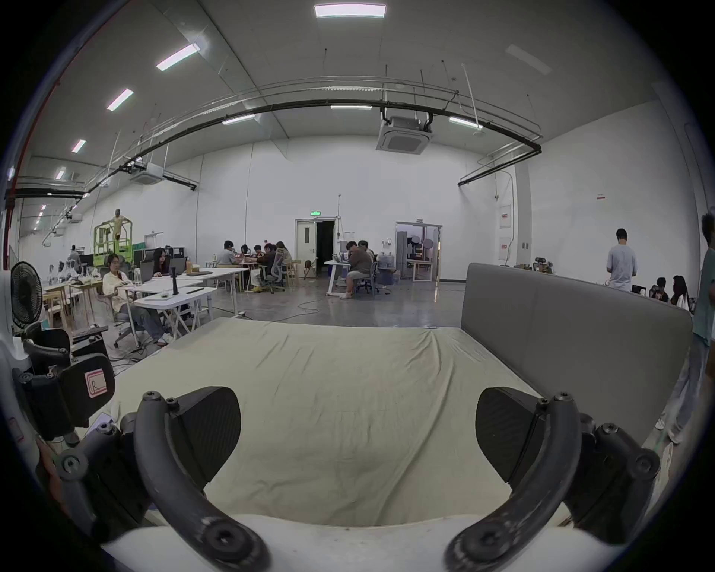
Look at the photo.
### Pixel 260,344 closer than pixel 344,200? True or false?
True

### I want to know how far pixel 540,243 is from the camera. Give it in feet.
17.5ft

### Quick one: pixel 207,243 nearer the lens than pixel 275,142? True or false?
False

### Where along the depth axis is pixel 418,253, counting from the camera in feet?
24.4ft

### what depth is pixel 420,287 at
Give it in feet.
20.6ft

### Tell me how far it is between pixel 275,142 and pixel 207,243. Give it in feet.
15.6ft

